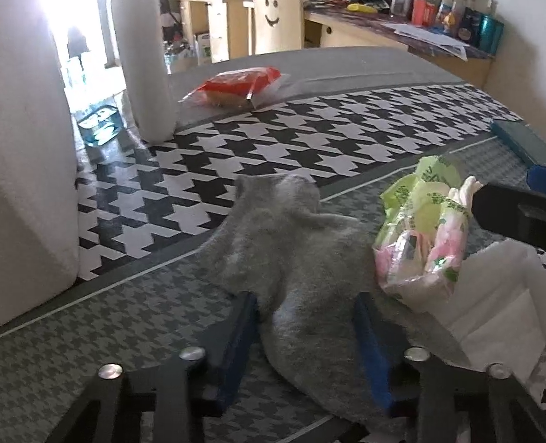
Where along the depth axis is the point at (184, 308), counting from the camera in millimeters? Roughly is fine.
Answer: It's roughly 124 mm from the lens.
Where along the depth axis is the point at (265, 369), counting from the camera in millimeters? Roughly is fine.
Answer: It's roughly 106 mm from the lens.
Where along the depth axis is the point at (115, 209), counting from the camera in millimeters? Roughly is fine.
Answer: It's roughly 166 mm from the lens.
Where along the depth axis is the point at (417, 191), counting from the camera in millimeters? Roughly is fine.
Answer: It's roughly 128 mm from the lens.
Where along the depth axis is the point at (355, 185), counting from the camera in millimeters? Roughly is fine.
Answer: It's roughly 175 mm from the lens.
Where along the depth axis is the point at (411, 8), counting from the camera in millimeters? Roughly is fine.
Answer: It's roughly 749 mm from the lens.
